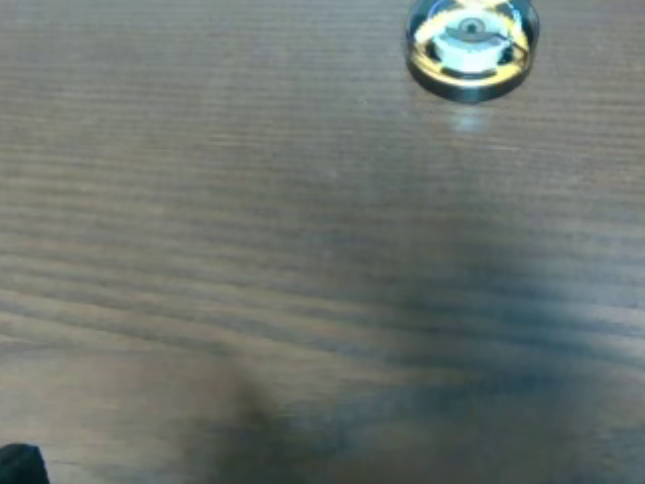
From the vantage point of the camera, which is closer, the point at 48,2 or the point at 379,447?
the point at 379,447

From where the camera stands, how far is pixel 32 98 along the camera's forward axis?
0.827ft

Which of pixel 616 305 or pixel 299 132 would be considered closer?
pixel 616 305

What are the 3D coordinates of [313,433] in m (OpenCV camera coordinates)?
(-0.002, 0.053, 0.177)

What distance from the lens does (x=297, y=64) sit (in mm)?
245

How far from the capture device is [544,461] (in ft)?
0.544

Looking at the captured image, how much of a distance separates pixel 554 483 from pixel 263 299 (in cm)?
9.6

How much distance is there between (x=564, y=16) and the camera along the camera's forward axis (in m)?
0.242

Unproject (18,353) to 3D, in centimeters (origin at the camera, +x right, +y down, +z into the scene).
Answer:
(-9.3, 3.4, 19.9)

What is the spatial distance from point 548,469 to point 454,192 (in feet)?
0.291

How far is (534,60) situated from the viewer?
0.763 ft

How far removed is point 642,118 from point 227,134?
5.60 inches

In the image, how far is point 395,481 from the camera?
0.168m

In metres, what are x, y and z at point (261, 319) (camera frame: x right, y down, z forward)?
(-0.018, 0.023, 0.195)

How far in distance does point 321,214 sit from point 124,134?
0.082m

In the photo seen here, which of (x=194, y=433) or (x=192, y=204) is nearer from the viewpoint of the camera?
(x=194, y=433)

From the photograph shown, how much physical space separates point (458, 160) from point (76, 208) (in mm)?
131

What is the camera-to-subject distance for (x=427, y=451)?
0.171m

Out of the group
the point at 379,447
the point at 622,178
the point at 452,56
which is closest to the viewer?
the point at 379,447

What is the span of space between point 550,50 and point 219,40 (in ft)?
0.412

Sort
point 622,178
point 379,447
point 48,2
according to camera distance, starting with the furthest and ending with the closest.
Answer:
point 48,2 > point 622,178 > point 379,447

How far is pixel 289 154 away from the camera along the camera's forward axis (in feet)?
0.737

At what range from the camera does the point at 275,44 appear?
25.1cm
